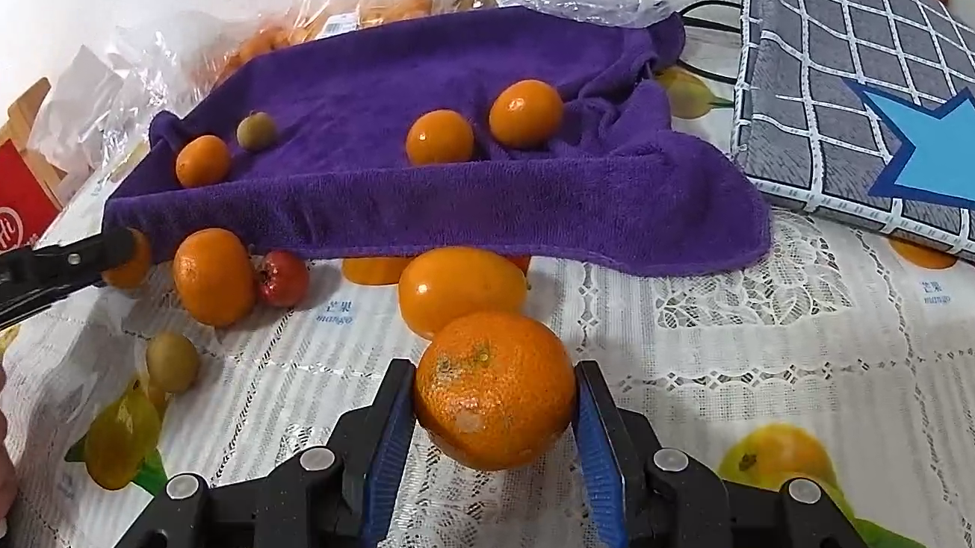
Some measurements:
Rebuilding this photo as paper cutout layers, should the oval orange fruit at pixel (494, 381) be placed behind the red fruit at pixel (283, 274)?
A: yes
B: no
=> B
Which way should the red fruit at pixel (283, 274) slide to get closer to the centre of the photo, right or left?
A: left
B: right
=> B
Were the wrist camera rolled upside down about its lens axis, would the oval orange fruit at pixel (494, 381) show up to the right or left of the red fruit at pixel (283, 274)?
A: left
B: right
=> A
